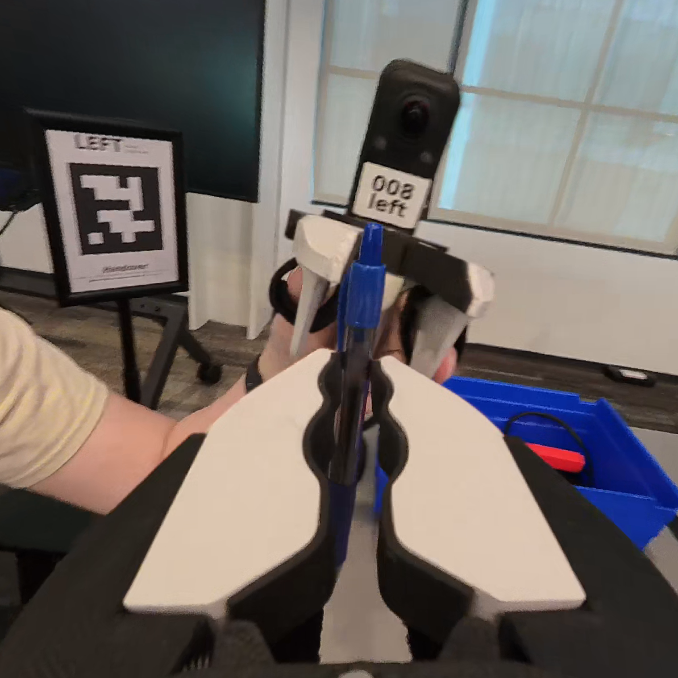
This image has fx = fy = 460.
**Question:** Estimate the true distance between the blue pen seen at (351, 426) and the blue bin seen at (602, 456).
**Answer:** 21.4 inches

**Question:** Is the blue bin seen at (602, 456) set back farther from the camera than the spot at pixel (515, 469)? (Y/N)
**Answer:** Y

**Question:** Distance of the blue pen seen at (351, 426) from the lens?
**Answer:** 5.7 inches

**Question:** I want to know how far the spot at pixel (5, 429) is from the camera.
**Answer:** 14.4 inches

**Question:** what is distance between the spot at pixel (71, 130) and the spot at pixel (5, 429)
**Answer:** 23.5 inches

